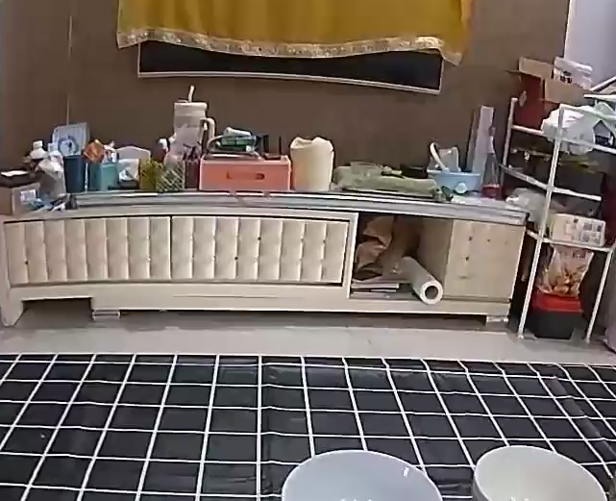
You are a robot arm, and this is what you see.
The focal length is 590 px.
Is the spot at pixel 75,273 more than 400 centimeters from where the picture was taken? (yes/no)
No.
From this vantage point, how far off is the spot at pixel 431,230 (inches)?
82.8 inches.
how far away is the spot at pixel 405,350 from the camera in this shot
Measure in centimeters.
177.0 centimeters.
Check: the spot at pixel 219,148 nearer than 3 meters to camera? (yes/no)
Yes.
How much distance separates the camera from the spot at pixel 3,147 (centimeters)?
198.6 centimeters.
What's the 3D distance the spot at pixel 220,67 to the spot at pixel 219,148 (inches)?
13.8 inches.
